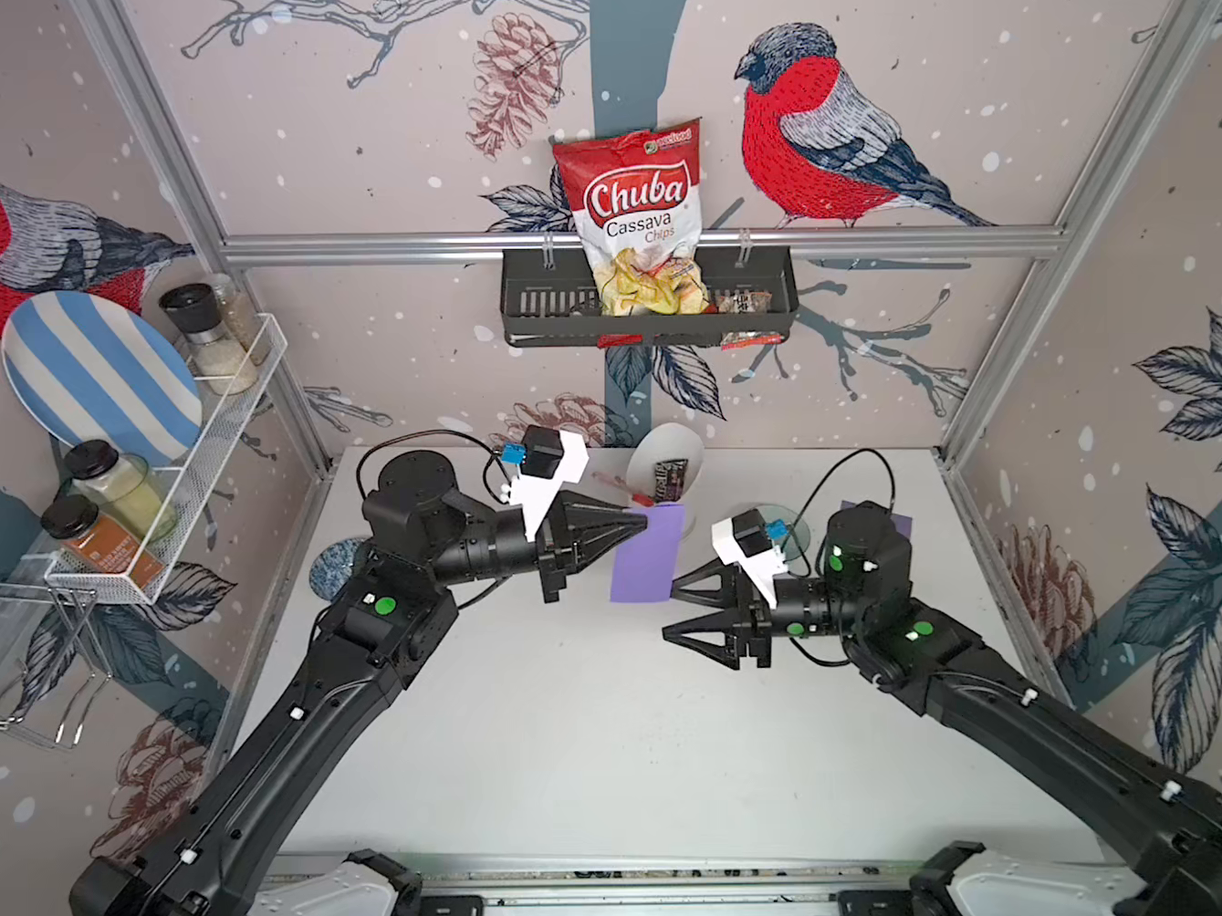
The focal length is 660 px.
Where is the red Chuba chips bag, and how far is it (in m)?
(636, 198), 0.815 m
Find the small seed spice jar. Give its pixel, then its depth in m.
(237, 310), 0.861 m
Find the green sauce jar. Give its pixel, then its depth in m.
(123, 487), 0.658 m
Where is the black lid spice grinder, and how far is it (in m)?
(193, 310), 0.796 m
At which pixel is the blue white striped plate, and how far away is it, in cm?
(120, 384), 74.3 cm
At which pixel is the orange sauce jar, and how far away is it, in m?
(108, 545), 0.630 m
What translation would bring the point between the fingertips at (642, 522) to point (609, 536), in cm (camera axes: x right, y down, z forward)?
-3.0, 1.2, 0.2
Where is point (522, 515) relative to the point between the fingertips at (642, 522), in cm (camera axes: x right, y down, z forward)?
-10.4, -0.6, -3.0
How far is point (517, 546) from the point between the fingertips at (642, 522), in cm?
11.6
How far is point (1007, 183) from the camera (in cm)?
91.1
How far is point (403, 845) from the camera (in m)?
0.820
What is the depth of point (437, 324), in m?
1.086
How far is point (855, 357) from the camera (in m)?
1.156
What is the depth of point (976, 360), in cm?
114.5
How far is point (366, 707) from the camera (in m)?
0.482
